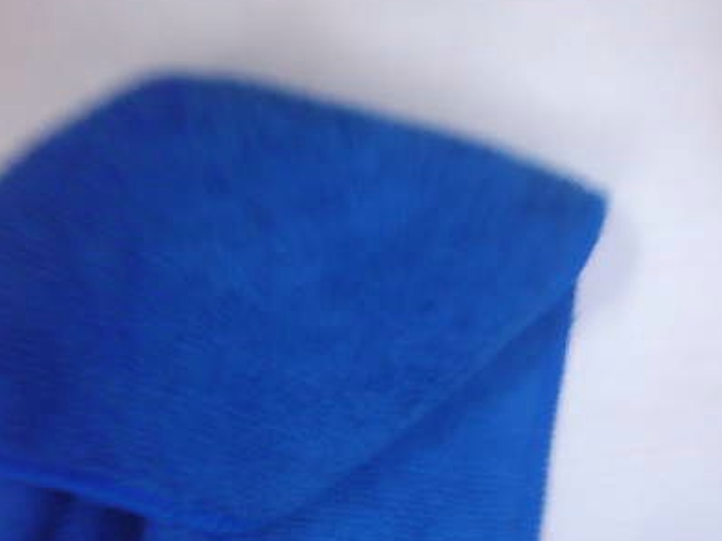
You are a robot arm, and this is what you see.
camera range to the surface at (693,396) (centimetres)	24
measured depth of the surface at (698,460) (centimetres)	23
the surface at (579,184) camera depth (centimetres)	22
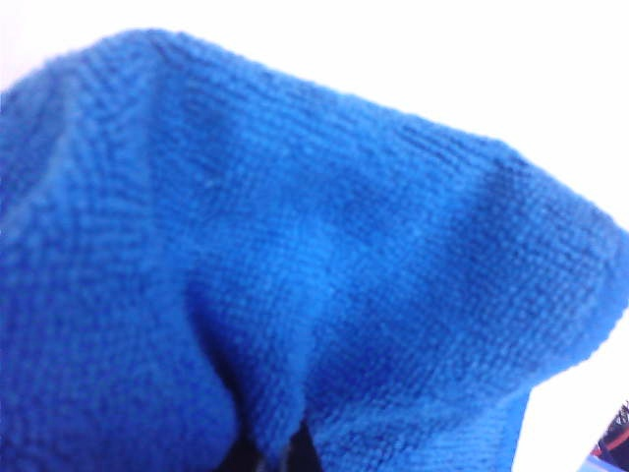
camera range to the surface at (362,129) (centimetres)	8
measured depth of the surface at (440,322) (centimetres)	9
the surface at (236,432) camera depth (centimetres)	8
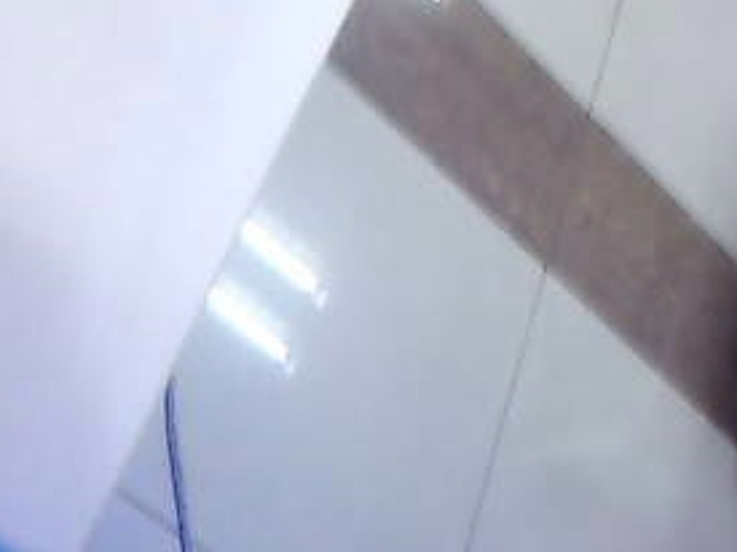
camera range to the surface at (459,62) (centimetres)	173
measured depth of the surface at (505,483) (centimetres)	157
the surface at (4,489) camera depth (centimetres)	27
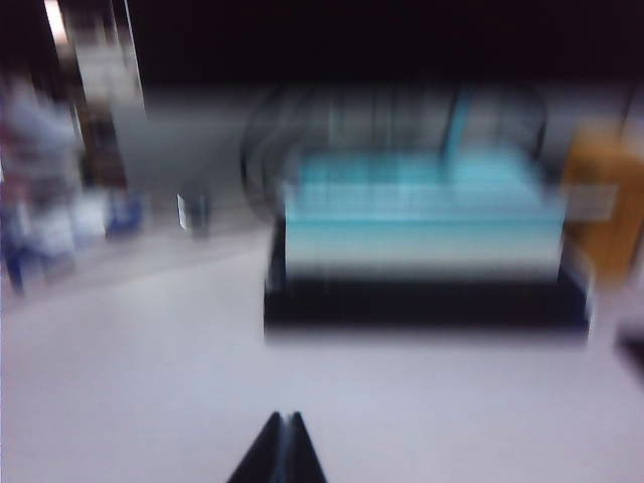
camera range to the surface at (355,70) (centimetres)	42
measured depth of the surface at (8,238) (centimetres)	56
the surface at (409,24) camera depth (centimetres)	41
